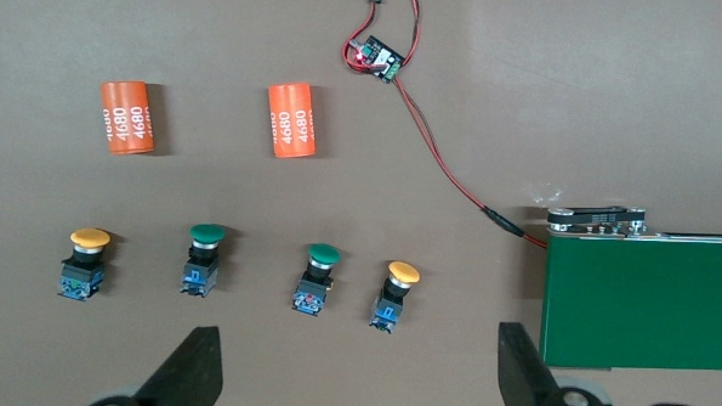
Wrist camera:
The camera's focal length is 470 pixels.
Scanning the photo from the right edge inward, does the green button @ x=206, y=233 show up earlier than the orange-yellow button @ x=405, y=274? no
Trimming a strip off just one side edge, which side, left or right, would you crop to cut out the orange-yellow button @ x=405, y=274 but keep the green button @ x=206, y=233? right
